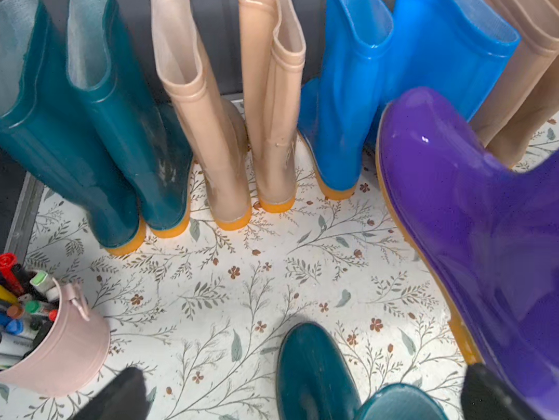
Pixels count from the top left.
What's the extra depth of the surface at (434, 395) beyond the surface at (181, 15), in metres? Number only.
0.063
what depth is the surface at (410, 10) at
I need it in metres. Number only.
0.380
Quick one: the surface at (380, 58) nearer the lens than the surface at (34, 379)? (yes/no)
yes
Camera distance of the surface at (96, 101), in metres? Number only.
0.291
